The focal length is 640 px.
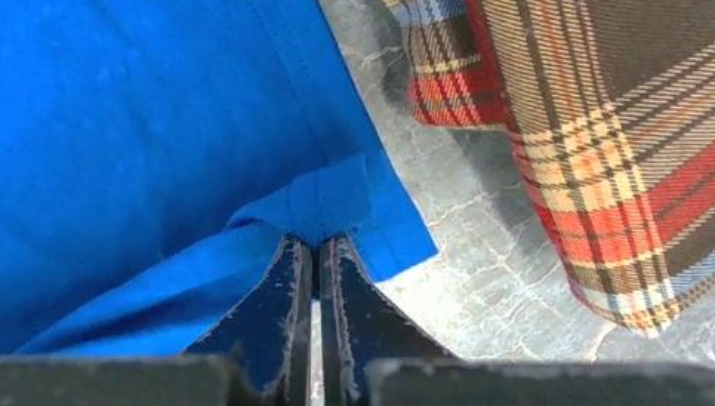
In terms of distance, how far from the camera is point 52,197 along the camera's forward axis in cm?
19.3

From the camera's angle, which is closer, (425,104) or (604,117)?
(604,117)

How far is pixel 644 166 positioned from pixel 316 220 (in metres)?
0.080

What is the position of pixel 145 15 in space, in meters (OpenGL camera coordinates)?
(-0.064, 0.057, -0.188)

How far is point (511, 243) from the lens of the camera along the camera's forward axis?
0.219 metres

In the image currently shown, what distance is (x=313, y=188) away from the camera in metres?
0.153

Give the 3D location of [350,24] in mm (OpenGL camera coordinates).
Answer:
(-3, 56, -199)

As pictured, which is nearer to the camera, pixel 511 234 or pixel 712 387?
pixel 712 387

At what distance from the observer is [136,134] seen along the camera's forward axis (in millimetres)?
194

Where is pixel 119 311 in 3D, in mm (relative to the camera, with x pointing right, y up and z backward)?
(-72, -32, -190)

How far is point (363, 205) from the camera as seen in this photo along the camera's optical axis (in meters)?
0.152

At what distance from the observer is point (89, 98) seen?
0.190m

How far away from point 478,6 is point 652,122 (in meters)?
0.050

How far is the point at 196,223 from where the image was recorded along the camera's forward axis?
20.1 centimetres

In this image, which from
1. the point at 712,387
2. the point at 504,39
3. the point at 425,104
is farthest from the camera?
the point at 425,104

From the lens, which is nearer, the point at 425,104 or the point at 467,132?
the point at 425,104

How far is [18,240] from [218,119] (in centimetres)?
7.3

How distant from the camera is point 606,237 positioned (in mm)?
165

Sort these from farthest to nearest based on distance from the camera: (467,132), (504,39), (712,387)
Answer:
1. (467,132)
2. (504,39)
3. (712,387)

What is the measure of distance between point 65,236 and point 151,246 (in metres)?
0.027

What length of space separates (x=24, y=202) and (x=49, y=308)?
0.035 metres

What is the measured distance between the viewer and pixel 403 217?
20.7 cm

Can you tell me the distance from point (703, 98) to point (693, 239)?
37 mm
